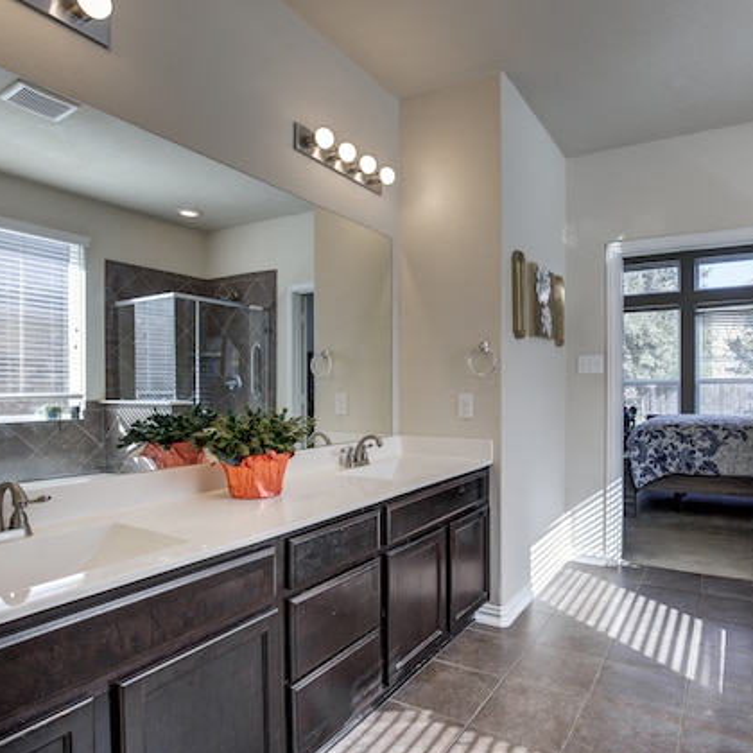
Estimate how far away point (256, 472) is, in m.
1.798
